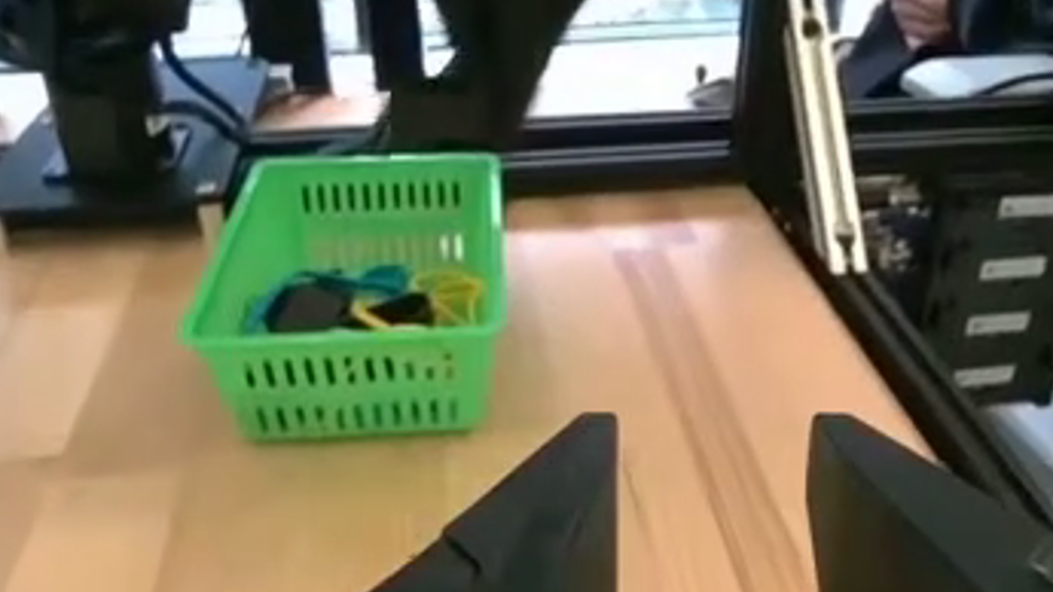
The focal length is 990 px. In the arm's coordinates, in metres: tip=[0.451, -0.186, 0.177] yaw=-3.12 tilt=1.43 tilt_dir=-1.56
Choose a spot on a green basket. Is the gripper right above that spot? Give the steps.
Green basket: pixel (355, 297)
Where the gripper would land: below the picture
Gap right in the picture ≈ -0.114 m
Gap up in the picture ≈ 0.273 m
Picture right, in the arm's axes = (cos(yaw), sin(yaw)) = (cos(-3.12), sin(-3.12)) = (-1.000, -0.022)
Picture up, in the arm's axes = (-sin(yaw), cos(yaw)) = (0.022, -1.000)
Move = gap right × picture right + gap up × picture up = -0.114 × (-1.000, -0.022) + 0.273 × (0.022, -1.000) = (0.120, -0.270) m
Target = tip + move = (0.451, -0.186) + (0.120, -0.270) = (0.571, -0.456) m
Length of the move = √(0.120² + (-0.270)²) = 0.295 m
Lined up (within 0.02 m)? 0.295 ≥ 0.02, so no
